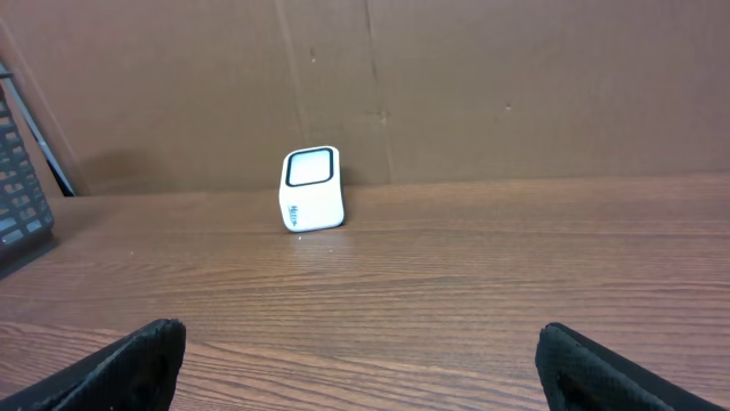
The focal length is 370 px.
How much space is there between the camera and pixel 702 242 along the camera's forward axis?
0.384 meters

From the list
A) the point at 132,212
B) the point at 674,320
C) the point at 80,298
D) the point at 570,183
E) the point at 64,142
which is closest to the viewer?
the point at 674,320

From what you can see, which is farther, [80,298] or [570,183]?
[570,183]

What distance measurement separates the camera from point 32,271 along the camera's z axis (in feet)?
1.868

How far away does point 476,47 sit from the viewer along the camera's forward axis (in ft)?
1.717

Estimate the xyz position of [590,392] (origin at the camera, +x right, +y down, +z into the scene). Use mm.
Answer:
(46, 38, 74)

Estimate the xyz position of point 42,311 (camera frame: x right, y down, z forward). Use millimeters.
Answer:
(-405, 136, 465)

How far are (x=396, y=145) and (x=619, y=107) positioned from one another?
0.323m

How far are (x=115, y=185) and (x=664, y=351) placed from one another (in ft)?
3.365

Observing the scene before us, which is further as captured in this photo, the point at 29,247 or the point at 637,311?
the point at 29,247

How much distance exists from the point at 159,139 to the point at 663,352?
85.6 cm

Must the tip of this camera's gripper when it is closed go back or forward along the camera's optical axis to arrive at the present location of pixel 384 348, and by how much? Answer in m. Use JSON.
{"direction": "forward", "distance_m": 0.231}

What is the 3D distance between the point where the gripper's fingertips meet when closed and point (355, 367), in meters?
0.241

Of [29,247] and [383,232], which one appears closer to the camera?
[383,232]

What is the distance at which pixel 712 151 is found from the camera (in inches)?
19.67

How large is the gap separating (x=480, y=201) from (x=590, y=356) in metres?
0.487

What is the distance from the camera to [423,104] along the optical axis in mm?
582

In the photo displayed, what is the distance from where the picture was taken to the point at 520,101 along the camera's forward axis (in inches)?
21.23

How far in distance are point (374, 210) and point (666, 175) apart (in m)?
0.422

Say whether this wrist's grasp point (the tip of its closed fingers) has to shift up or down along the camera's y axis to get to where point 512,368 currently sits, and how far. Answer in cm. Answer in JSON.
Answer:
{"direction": "down", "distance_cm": 9.4}

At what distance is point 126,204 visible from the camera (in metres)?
0.787

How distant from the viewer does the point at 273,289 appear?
1.411 ft

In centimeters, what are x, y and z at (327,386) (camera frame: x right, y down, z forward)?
(-2.8, 14.9, 30.0)

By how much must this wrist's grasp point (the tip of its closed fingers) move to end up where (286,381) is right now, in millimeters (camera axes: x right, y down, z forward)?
(-63, 115, 215)

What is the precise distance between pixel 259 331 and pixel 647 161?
22.42 inches

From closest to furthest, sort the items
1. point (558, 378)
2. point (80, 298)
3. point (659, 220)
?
point (558, 378) → point (659, 220) → point (80, 298)

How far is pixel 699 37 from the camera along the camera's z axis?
45.0cm
